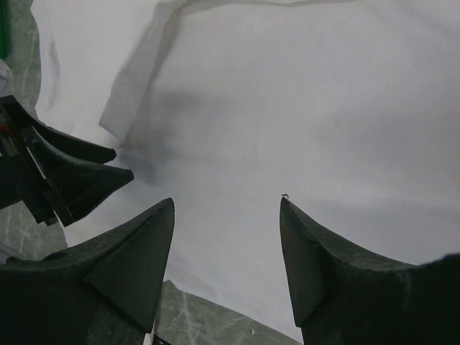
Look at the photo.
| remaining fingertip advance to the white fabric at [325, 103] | 4.3 inches |
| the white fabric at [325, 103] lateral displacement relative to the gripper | right 3.0 inches |
